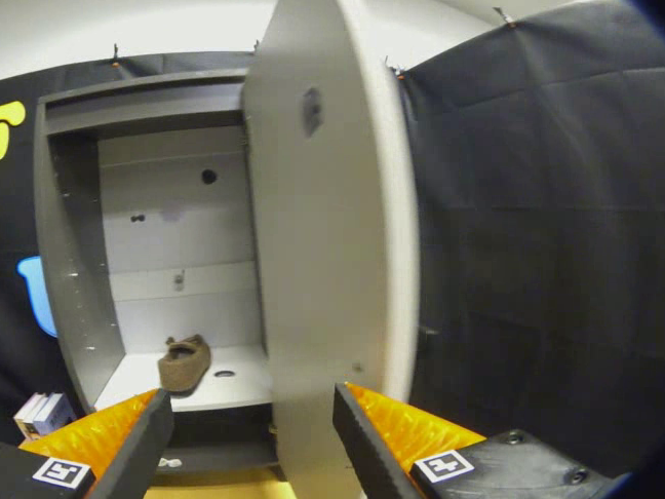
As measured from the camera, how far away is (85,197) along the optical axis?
0.519 meters

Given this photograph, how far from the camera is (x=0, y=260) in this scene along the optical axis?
0.557 m

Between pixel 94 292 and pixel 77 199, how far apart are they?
21.3cm

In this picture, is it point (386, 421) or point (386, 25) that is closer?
point (386, 421)

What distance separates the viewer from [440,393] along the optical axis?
1.051 m

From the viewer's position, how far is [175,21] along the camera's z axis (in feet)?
2.637

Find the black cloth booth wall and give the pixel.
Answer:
(564,227)

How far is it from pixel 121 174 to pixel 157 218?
149 mm

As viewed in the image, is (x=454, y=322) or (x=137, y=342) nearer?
(x=137, y=342)

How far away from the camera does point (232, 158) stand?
714 mm

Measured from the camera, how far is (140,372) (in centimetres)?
57.2

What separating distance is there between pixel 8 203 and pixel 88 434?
917 millimetres

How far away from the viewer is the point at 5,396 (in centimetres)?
53.0

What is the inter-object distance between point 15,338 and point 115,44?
1083 millimetres

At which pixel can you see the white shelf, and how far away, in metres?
(220, 385), 0.554 metres

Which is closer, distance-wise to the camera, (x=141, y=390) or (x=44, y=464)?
(x=44, y=464)

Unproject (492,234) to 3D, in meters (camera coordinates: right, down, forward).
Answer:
(0.474, -0.048, 0.910)

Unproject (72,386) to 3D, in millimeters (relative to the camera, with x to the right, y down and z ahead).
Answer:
(-694, 455, 653)

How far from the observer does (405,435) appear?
0.102m
